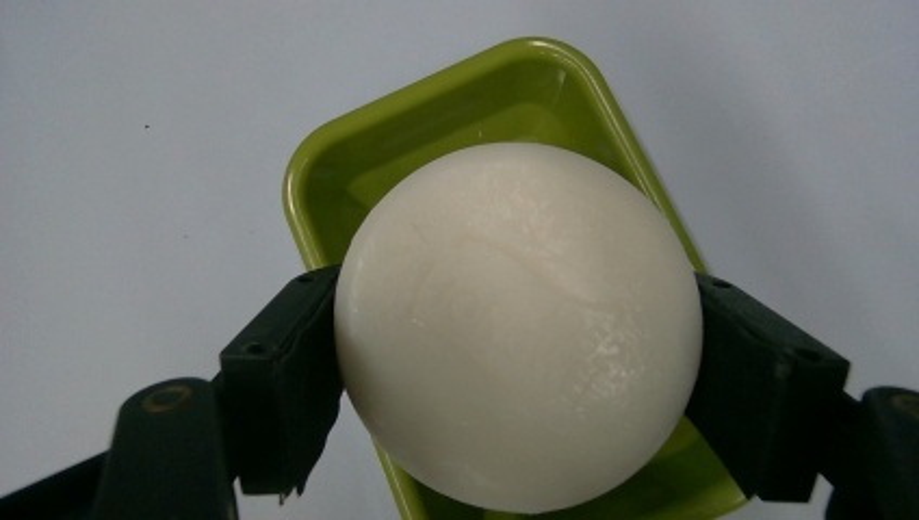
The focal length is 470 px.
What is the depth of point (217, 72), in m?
0.176
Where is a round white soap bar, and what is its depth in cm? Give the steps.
Pixel: (519, 315)
Endpoints: (386, 196), (648, 458)
Size in pixels = √((648 - 386)² + (458 - 196)²) = 371 px
Real size ≈ 6.0 cm
Depth = focal length × real size / size in pixels = 470 × 6.0 / 371 = 7.6 cm
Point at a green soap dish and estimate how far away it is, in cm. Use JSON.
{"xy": [525, 92], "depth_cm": 13.7}
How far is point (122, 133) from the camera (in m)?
0.176
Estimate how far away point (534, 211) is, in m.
0.074
